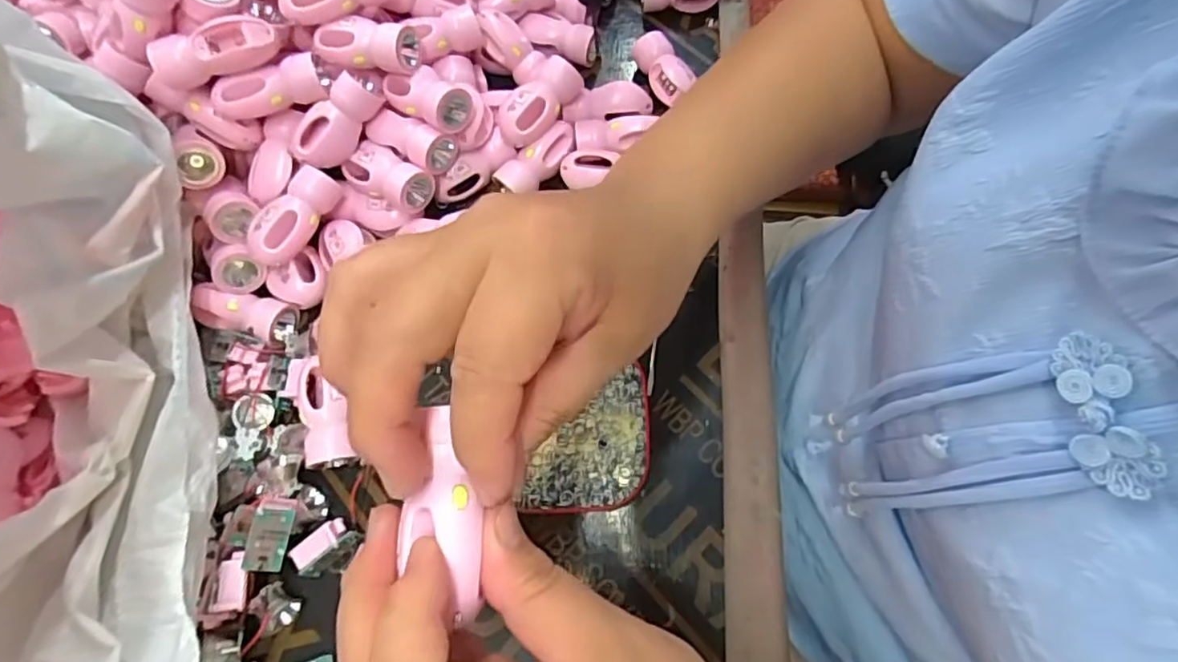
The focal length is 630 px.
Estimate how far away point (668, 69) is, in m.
0.470
